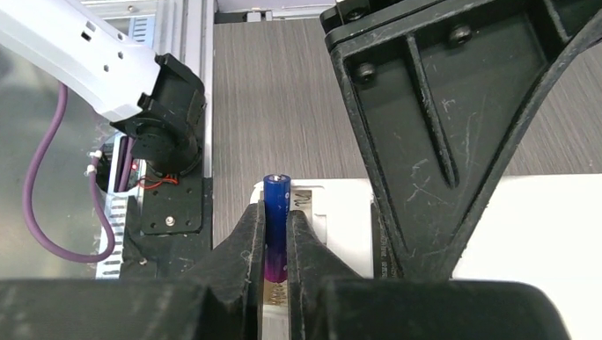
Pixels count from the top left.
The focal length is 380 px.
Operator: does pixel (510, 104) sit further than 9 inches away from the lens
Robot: No.
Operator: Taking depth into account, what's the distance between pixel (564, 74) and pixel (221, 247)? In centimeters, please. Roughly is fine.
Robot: 63 centimeters.
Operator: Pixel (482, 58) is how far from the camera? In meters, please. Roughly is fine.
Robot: 0.12 meters.
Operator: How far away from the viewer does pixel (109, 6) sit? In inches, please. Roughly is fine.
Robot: 23 inches.
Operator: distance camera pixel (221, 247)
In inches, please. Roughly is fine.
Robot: 4 inches.
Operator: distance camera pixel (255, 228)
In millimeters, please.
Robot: 114 millimeters.
